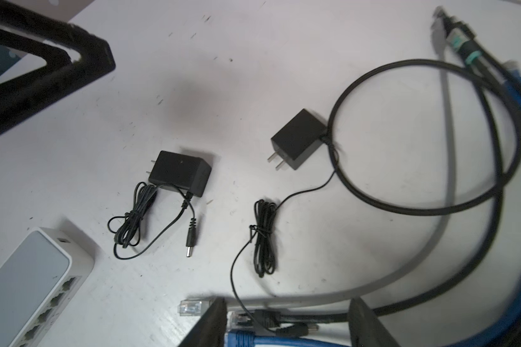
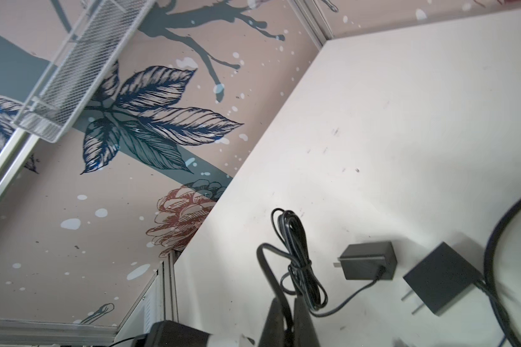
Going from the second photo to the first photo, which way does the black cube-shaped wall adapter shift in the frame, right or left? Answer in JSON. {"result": "left"}
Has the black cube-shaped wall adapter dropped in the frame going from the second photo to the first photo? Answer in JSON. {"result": "no"}
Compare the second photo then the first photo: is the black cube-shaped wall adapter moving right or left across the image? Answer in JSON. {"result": "left"}
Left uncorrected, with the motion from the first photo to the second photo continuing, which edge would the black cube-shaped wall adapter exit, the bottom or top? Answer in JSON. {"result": "bottom"}
